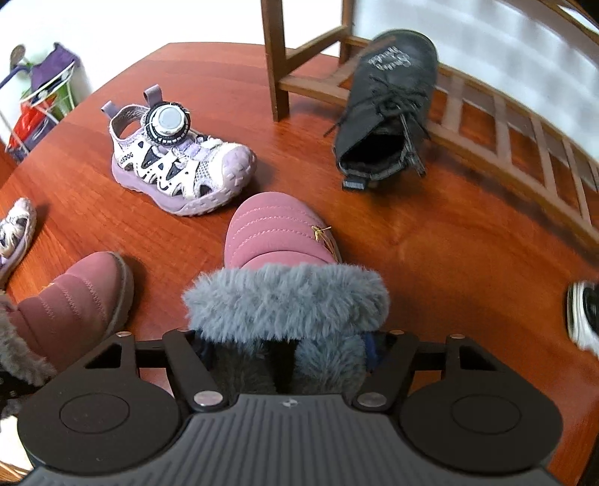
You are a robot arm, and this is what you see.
As seen in the photo, which lies farther from the camera: the point at (x=485, y=259) or the point at (x=404, y=431)? Answer: Of the two, the point at (x=485, y=259) and the point at (x=404, y=431), the farther is the point at (x=485, y=259).
Quick one: depth of the point at (x=463, y=307) (m)? Answer: The distance between the lens and the point at (x=463, y=307) is 0.20 m.
what depth is the point at (x=411, y=230) at
Report lengths in m. Answer: The camera sees the point at (x=411, y=230) at a depth of 0.23 m.
depth from camera for the point at (x=355, y=209)
Report lengths in m. Answer: As far as I can tell, the point at (x=355, y=209) is 0.24 m from the camera.
What's the range from the camera to the point at (x=429, y=423) (m)? Answer: The scene depth at the point at (x=429, y=423) is 0.04 m.
